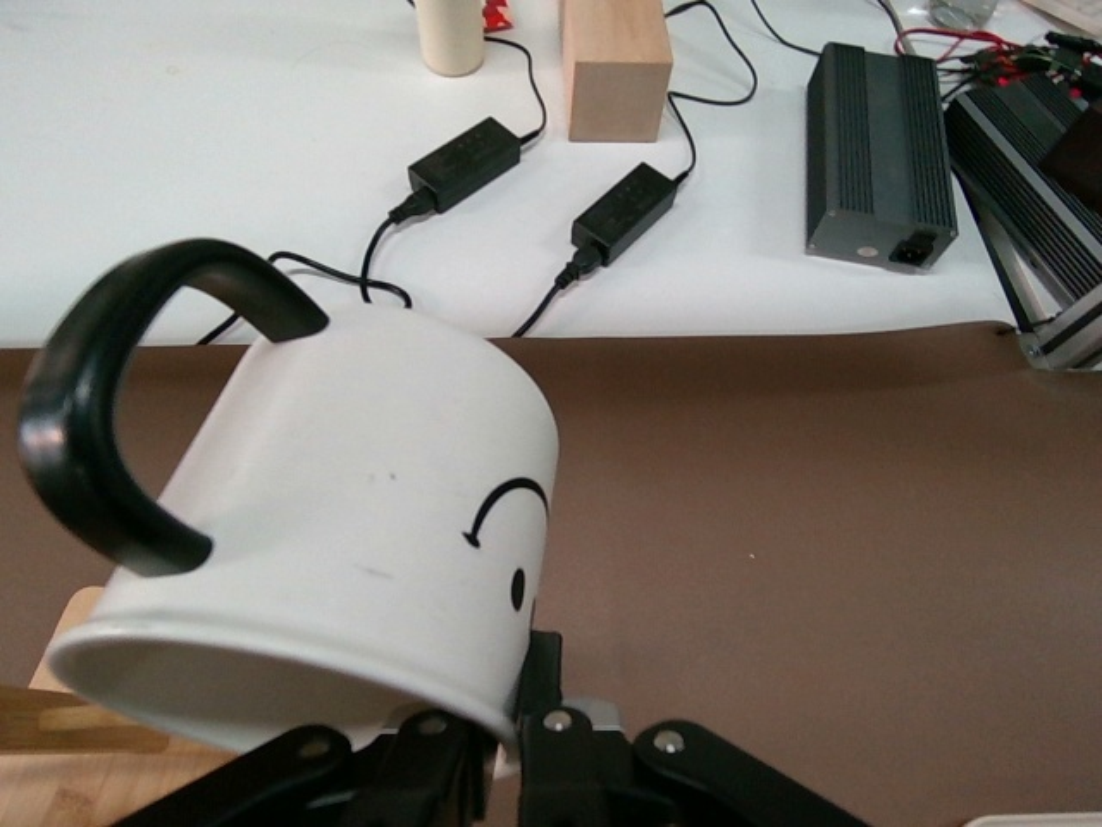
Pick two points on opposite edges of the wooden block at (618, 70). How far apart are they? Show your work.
Actual size ≈ 10.2 cm
Endpoints: (563, 70), (670, 70)
Size in pixels = 670 − 563 = 107 px
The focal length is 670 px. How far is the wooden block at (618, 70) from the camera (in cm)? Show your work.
Depth = focal length × actual size ÷ size in pixels = 670 × 10.2 ÷ 107 = 63.9 cm
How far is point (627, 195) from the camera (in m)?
0.625
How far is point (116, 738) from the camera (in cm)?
35.5
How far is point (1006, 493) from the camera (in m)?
0.534
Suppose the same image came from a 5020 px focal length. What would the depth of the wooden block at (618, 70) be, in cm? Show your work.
Depth = focal length × actual size ÷ size in pixels = 5020 × 10.2 ÷ 107 = 478.5 cm
